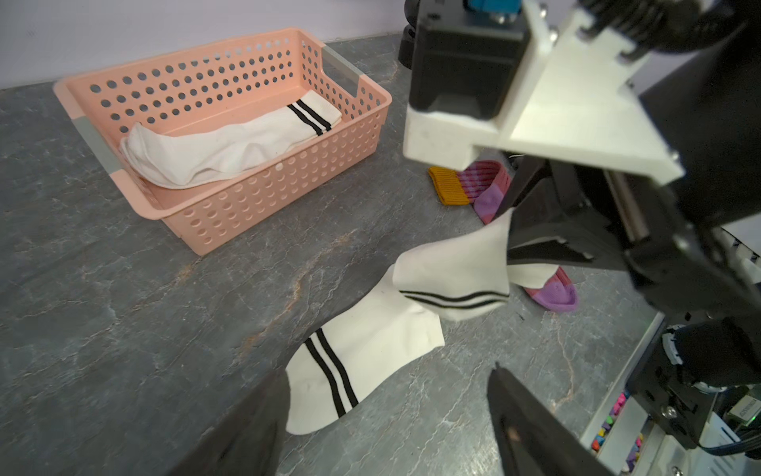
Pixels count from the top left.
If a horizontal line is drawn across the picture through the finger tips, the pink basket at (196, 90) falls above it.
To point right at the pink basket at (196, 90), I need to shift 25.2 centimetres to the left and 8.8 centimetres up.
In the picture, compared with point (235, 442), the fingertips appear higher.
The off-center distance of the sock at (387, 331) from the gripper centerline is 0.3 centimetres to the right.
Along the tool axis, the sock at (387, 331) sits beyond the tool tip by 14.1 centimetres.
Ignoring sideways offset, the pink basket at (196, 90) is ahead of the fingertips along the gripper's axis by 34.1 centimetres.
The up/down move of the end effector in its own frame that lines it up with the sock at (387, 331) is 11.9 centimetres down.
